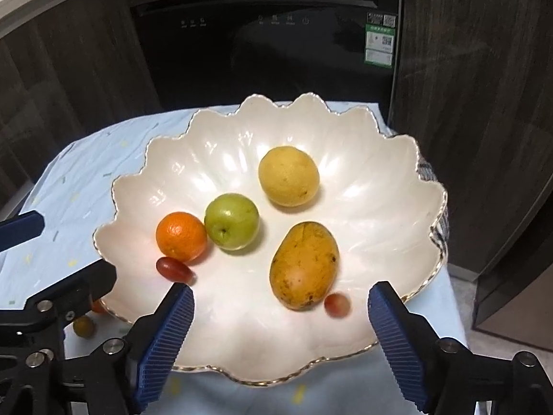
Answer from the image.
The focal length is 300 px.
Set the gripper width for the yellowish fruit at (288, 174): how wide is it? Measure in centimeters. That'd be about 5.4 cm.
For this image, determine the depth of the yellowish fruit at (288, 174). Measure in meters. Looks like 0.251 m.
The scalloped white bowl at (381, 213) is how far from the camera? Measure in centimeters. Close to 25.3 cm.
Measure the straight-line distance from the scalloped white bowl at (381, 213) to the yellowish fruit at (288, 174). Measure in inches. Best guess: 3.5 in.
